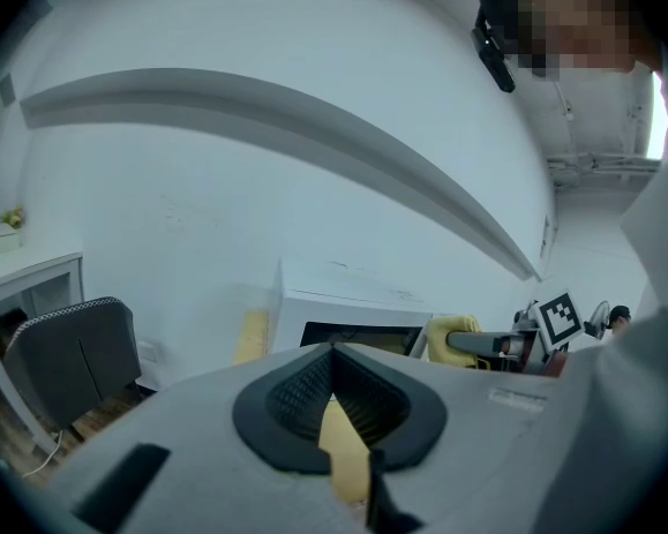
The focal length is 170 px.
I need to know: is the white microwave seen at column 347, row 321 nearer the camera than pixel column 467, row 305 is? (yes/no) yes
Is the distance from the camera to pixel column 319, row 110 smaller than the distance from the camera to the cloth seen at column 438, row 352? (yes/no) no
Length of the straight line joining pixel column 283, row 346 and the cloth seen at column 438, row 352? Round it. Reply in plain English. Estimated: 0.25 metres.
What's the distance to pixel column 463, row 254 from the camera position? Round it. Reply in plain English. It's 1.00 metres away.
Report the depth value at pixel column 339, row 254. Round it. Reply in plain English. It's 0.72 metres away.
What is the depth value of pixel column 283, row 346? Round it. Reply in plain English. Estimated at 0.26 metres.
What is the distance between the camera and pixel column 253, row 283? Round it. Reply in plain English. About 0.63 metres.
